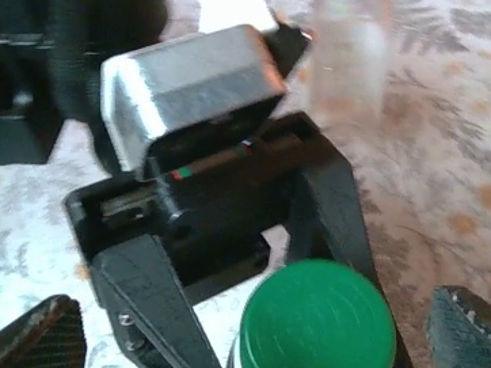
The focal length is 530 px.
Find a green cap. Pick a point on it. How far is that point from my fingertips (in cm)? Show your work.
Where the fingertips would meet: at (257, 315), depth ≈ 9.6 cm
Green cap: at (318, 326), depth ≈ 13.2 cm
Ahead = object depth - fingertip depth = 13.2 - 9.6 = 3.6 cm
Right of the fingertips ≈ 1.6 cm
Down from the fingertips ≈ 1.5 cm
Total distance = √(ahead² + right² + down²) = √(3.6² + 1.6² + 1.5²) = 4.2 cm
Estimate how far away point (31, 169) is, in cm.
50.4
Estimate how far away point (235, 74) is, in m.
0.136
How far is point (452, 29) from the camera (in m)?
0.583
